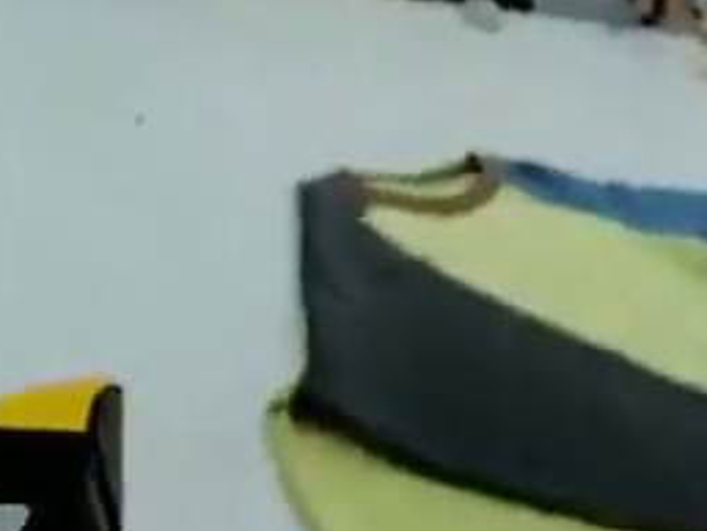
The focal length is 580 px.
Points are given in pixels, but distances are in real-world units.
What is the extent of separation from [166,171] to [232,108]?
134 millimetres

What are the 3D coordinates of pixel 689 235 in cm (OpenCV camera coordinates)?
(27.0, -1.4, 42.0)

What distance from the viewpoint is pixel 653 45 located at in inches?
49.90

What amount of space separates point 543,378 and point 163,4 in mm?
768

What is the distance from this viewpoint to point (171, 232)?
34.5 cm

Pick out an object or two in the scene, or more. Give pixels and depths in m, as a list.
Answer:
- grey sleeve [504,392]: 0.275 m
- blue sleeve [656,210]: 0.460 m

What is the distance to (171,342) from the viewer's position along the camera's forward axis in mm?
274

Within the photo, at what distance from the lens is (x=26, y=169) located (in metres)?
0.365

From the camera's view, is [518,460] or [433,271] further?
[433,271]

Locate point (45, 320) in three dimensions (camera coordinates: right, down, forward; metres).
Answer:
(-0.153, 0.035, 0.264)

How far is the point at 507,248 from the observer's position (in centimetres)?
38.3

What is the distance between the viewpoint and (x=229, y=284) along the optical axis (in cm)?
31.7

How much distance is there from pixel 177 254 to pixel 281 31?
1.716 feet

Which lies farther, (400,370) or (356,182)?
(356,182)

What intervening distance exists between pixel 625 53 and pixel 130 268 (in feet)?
3.726

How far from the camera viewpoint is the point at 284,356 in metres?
0.281

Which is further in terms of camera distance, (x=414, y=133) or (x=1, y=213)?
(x=414, y=133)

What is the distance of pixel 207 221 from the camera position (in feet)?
1.181
